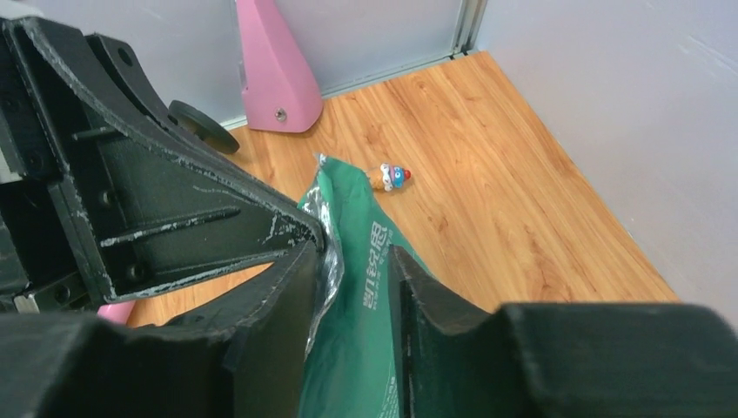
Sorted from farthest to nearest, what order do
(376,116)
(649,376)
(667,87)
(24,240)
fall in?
(376,116), (667,87), (24,240), (649,376)

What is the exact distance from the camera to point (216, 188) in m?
0.143

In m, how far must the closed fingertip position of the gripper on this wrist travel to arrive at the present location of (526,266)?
0.431

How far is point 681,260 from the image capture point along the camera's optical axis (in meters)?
0.468

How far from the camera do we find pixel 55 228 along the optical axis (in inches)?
5.06

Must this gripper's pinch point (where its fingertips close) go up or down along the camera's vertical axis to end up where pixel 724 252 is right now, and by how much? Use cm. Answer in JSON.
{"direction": "down", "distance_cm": 3.4}

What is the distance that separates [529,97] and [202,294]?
1.956ft

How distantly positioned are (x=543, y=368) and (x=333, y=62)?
2.261ft

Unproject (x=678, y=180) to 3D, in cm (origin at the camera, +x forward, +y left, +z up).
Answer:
(43.7, -37.0, 3.1)

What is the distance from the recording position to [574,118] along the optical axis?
1.816 ft

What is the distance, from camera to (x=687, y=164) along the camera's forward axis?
420 millimetres

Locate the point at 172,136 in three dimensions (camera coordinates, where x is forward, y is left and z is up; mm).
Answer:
(148, 77, 28)

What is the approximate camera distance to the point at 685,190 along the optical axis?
433 millimetres

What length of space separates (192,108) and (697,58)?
0.585 m

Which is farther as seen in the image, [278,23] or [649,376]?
[278,23]

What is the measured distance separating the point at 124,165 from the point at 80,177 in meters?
0.015

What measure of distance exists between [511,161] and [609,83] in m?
0.164

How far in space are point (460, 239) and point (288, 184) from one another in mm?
268

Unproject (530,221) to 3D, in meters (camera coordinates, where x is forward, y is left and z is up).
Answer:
(0.540, -0.240, -0.022)

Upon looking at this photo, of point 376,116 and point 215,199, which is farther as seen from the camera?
point 376,116

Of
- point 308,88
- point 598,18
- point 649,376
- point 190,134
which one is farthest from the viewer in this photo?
point 308,88

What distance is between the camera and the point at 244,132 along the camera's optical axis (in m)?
0.614

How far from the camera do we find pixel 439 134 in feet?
2.002

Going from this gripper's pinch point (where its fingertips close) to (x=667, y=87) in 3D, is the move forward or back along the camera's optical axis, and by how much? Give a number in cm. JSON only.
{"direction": "forward", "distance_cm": 26.3}

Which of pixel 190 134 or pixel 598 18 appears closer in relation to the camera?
pixel 190 134

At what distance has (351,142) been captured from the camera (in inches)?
23.77

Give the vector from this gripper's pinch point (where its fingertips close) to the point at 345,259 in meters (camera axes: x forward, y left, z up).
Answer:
(0.006, 0.002, -0.004)
